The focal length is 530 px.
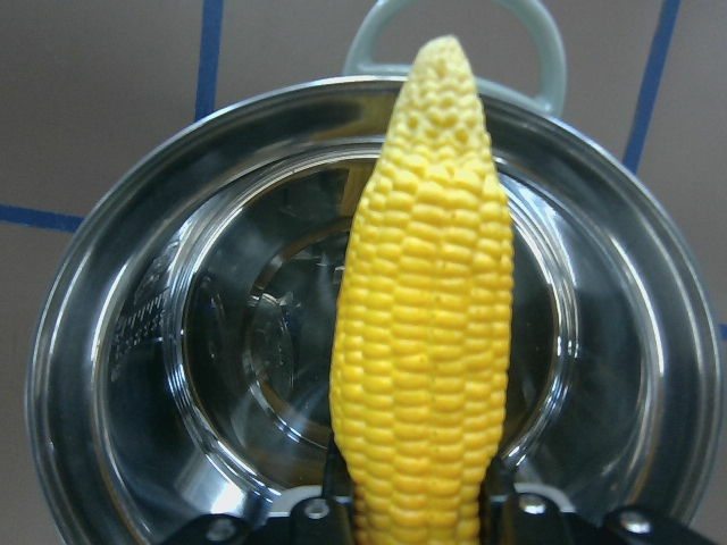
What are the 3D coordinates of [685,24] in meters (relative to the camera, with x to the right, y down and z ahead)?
(0.170, -0.132, 0.280)

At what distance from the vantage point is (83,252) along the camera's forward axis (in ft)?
0.544

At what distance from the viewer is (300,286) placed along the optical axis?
269 millimetres

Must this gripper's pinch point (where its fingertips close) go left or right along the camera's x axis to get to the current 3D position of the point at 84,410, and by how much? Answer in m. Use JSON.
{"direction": "left", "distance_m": 0.108}

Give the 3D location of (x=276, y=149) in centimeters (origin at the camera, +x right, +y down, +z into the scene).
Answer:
(-3.0, -3.9, 16.9)

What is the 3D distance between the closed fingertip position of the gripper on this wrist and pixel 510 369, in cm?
12.2

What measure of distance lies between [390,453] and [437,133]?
72 mm

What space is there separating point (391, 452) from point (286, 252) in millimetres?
156

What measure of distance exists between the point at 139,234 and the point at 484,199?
0.114 meters

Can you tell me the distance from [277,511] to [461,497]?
4.2 cm

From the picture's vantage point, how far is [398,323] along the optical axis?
0.115 m

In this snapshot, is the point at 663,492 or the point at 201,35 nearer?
the point at 663,492

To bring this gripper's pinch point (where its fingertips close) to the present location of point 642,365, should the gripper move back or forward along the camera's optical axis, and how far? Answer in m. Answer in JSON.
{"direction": "forward", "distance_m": 0.038}

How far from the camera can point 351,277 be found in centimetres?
12.2

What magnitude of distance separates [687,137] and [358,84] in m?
0.226

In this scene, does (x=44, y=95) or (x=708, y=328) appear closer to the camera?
(x=708, y=328)

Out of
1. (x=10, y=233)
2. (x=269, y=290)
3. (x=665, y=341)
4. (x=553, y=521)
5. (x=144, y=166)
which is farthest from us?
(x=10, y=233)

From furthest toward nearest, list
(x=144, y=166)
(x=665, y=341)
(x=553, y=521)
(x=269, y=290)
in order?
(x=269, y=290) → (x=665, y=341) → (x=144, y=166) → (x=553, y=521)

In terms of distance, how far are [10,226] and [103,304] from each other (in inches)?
6.48

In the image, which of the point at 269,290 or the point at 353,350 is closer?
the point at 353,350

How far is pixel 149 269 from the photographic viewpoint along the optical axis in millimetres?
190

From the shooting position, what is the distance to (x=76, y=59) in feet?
0.897

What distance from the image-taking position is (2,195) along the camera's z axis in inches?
11.31

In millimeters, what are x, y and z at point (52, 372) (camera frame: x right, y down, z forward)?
(-102, 33, 170)

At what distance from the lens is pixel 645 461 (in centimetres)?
20.0

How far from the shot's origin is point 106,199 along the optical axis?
162mm

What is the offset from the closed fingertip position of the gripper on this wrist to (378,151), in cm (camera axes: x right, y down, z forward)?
(-0.8, -10.0, 1.9)
